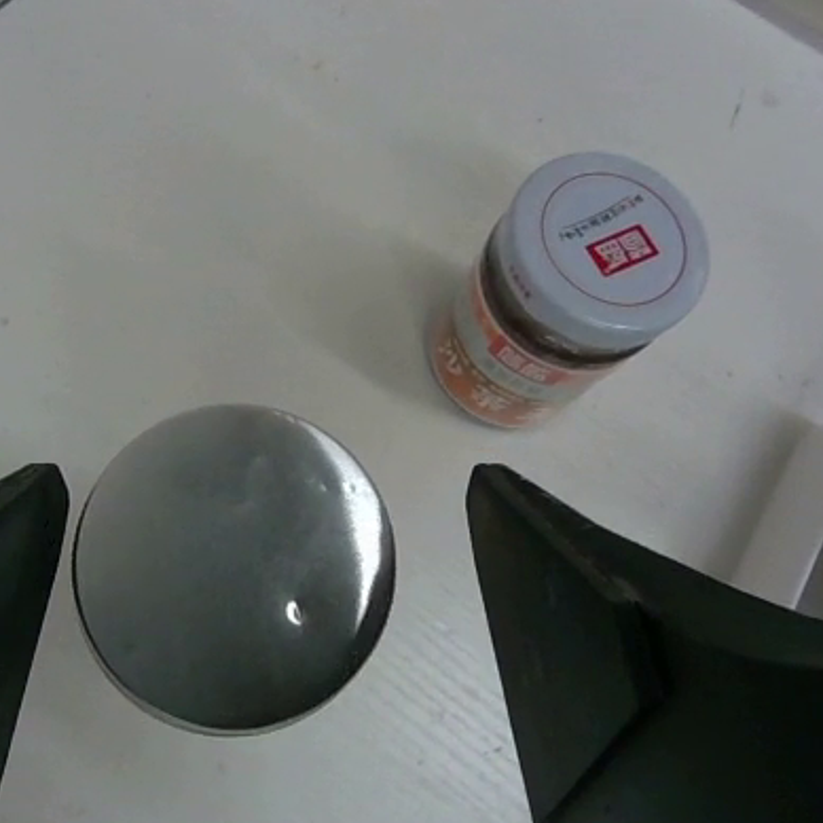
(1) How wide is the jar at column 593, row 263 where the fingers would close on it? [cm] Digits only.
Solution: 5.9
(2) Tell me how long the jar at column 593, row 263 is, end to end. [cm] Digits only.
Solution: 10.4
